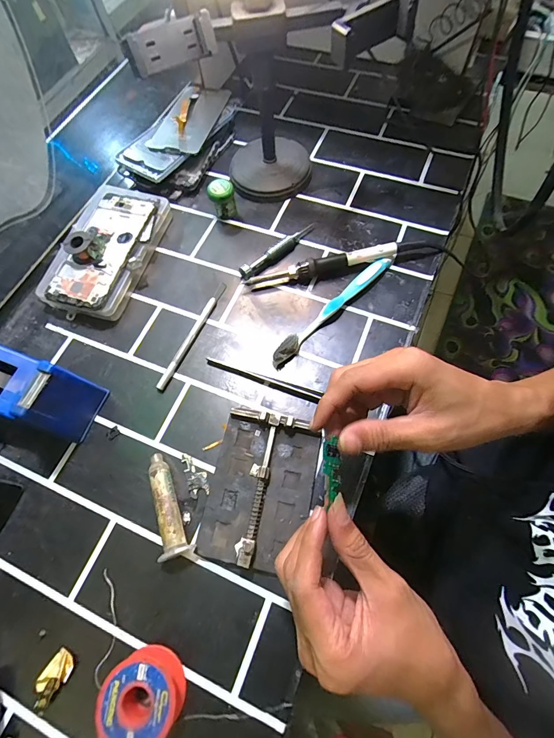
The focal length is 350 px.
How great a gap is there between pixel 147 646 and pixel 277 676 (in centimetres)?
10.2

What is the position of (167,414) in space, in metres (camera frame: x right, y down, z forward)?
(-0.110, 0.046, 0.355)

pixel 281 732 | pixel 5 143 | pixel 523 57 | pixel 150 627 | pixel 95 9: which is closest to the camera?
pixel 281 732

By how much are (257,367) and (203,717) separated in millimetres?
277

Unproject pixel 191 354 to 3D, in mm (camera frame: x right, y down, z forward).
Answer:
(-91, -15, 378)

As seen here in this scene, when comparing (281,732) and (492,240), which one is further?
(492,240)

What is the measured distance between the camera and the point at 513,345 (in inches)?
48.21

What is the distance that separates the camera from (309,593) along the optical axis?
0.194m

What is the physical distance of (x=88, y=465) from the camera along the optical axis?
0.337 metres

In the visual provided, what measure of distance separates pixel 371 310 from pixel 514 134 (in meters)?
0.802

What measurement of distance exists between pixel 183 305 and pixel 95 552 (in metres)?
0.255

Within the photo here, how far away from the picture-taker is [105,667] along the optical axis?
0.259m

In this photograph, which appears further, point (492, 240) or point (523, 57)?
point (492, 240)

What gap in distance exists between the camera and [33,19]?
46.37 inches

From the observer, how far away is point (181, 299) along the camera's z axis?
0.406 m

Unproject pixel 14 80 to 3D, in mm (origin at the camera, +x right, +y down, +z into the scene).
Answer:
(-252, -277, 340)

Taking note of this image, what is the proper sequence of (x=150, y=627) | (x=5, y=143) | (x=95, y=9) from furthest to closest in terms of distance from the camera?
(x=95, y=9) → (x=5, y=143) → (x=150, y=627)

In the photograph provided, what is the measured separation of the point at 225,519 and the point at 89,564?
0.402 ft

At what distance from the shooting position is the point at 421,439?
224 mm

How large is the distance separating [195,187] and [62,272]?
0.644 feet

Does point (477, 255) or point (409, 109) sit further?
point (477, 255)

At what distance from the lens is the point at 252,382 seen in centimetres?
35.6

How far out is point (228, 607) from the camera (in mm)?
285
